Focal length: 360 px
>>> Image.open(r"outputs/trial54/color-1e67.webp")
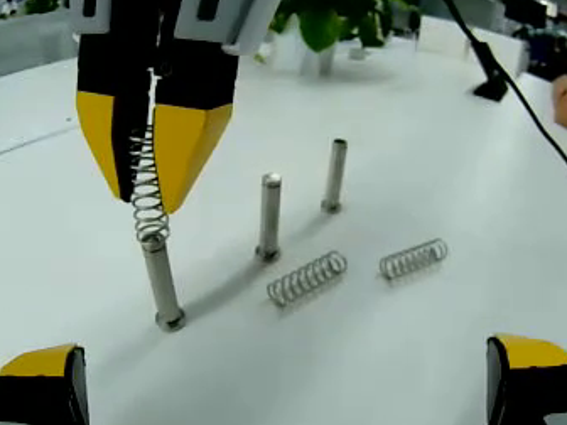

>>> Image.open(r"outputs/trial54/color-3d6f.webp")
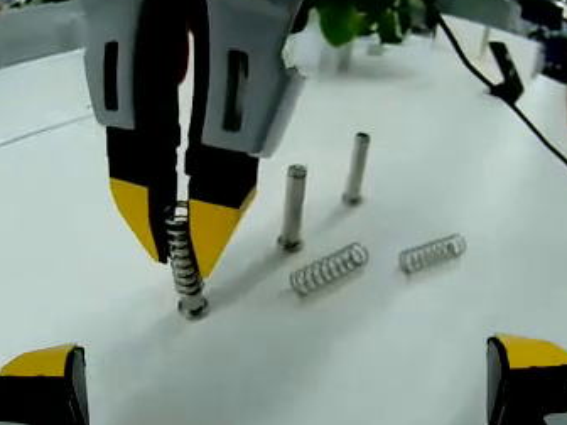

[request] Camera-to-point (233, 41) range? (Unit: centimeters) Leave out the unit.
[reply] 10.2
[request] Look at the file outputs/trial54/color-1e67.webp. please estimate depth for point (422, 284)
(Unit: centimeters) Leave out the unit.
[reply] 22.5
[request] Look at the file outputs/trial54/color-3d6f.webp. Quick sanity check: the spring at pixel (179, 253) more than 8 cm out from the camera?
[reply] Yes.
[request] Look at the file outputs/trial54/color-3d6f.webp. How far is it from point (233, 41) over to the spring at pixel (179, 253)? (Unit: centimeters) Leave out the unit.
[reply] 9.7
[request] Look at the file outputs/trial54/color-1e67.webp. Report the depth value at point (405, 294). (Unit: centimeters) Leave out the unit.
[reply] 21.7
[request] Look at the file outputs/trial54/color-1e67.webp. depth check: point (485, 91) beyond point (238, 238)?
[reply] Yes.
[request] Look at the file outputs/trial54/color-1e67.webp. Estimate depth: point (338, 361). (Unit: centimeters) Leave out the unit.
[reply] 17.6
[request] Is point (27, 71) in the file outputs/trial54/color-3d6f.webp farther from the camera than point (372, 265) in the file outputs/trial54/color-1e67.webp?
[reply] Yes.
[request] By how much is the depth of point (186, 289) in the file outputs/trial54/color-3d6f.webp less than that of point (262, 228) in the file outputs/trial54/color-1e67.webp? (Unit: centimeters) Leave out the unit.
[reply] 5.3
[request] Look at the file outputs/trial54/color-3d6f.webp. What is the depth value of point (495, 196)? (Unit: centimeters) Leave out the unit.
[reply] 32.1
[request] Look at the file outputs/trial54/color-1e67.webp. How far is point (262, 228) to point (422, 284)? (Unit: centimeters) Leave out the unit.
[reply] 11.3
